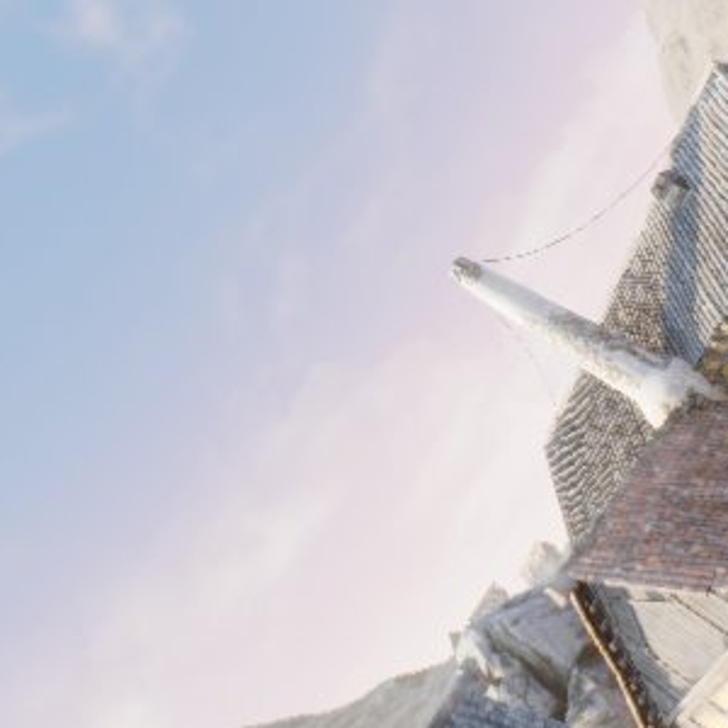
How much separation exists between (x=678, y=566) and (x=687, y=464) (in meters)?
3.22

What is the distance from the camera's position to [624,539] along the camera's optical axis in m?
14.3

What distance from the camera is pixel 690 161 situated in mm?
17850

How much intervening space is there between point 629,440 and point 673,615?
7419mm

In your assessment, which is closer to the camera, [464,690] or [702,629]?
[464,690]

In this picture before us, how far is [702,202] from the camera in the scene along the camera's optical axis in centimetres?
1724

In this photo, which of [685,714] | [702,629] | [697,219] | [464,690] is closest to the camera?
[464,690]

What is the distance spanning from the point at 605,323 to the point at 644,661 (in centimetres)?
1005

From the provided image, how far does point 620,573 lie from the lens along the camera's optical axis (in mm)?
13563

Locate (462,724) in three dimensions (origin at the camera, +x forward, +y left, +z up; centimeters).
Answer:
(1121, -137, -474)

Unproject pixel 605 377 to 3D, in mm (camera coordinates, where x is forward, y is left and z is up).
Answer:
(18516, -5796, -160)

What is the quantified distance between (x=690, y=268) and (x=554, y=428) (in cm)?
918

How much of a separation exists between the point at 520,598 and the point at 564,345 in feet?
29.7

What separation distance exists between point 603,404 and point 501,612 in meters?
6.74

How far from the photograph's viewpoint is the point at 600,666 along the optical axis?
64.6 feet

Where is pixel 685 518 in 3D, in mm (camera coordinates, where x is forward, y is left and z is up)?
(14184, -5769, -2602)

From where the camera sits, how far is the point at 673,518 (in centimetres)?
1432

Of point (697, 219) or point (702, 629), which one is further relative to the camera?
point (697, 219)

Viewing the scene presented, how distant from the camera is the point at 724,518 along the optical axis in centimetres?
1385

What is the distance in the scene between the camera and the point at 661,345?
18926 mm

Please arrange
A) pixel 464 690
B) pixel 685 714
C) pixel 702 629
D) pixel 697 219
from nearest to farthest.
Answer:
1. pixel 464 690
2. pixel 702 629
3. pixel 685 714
4. pixel 697 219

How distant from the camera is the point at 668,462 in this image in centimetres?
1603

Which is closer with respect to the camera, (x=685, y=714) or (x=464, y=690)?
(x=464, y=690)
